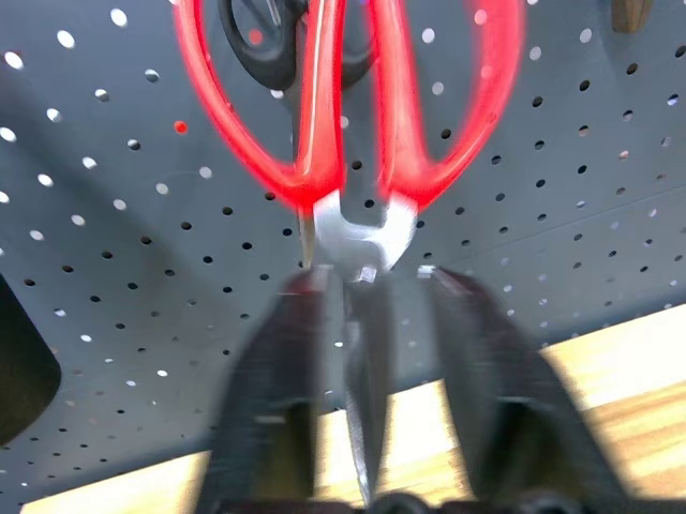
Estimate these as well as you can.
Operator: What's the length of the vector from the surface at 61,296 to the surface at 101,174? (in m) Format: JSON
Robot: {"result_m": 0.089}
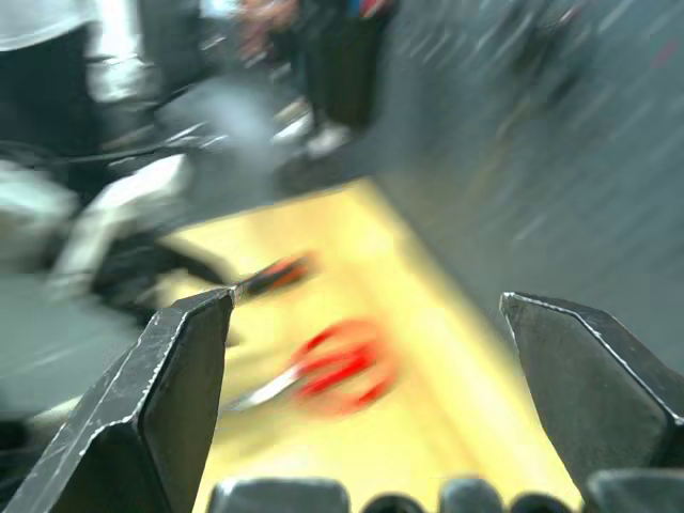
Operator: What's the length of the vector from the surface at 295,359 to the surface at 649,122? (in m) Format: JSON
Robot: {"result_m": 0.305}
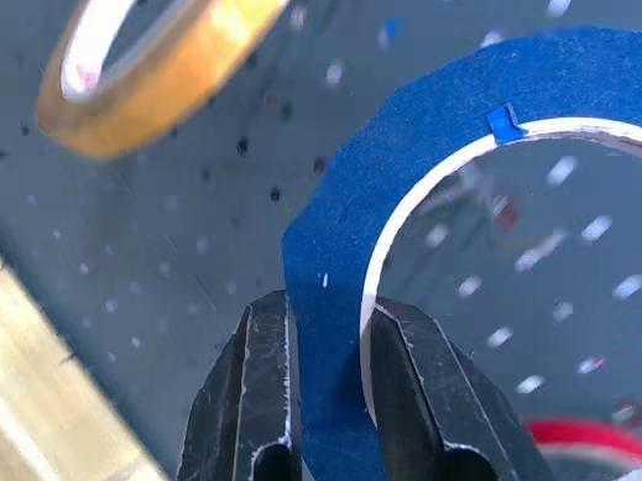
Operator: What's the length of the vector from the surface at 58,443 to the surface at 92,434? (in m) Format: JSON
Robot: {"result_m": 0.020}
